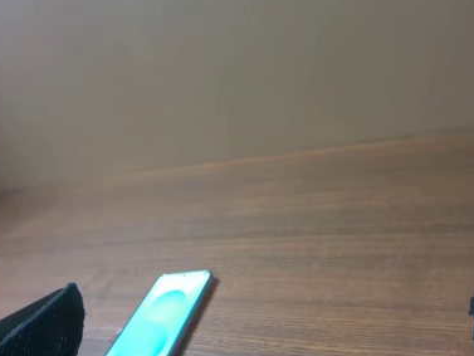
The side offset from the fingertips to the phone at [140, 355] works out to 121 mm left.
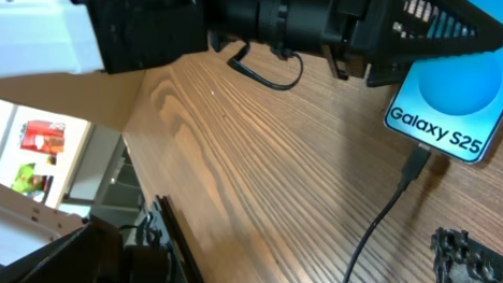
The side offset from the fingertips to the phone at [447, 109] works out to 129 mm right.
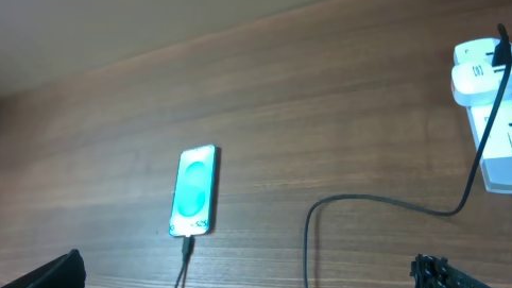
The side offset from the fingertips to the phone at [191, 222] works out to 87 mm left.
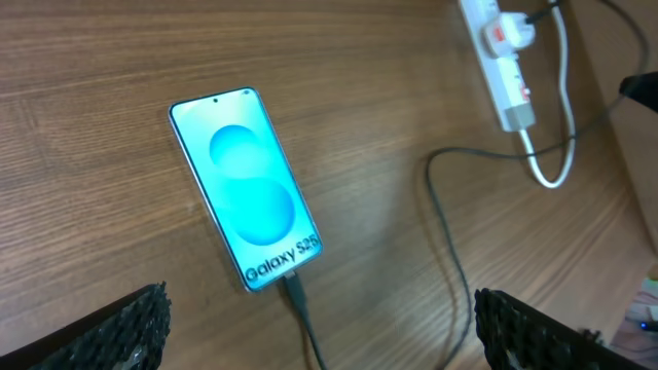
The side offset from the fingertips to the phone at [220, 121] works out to 80 mm left.
